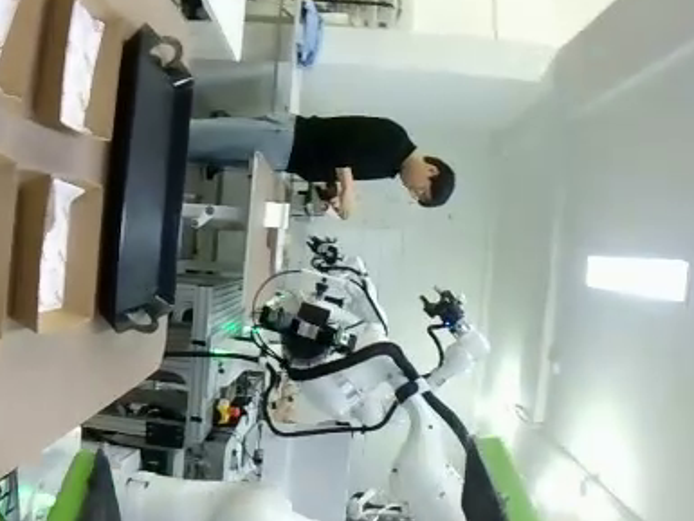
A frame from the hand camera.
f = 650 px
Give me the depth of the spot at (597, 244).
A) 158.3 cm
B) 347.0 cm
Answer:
B
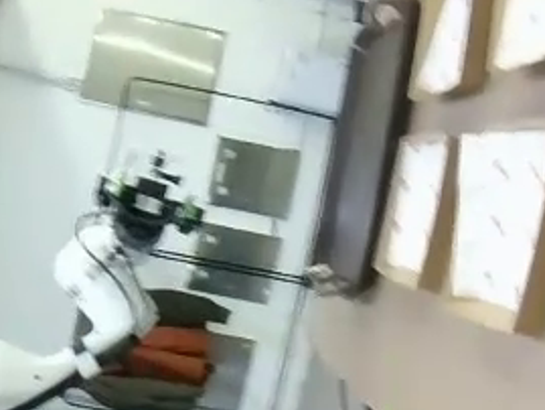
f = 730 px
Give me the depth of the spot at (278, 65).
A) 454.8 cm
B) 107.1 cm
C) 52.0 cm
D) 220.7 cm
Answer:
A
